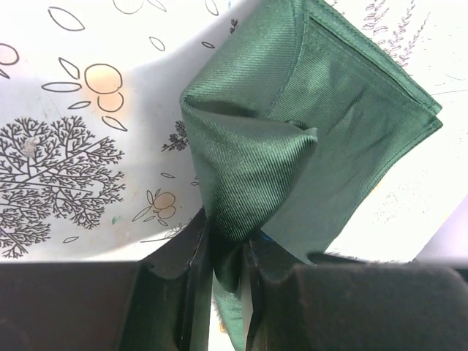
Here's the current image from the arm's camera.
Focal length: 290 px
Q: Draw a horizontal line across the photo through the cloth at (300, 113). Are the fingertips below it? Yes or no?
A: Yes.
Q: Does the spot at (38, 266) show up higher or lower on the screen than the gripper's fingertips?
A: Lower.
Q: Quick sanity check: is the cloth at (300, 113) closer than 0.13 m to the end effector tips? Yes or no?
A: Yes.
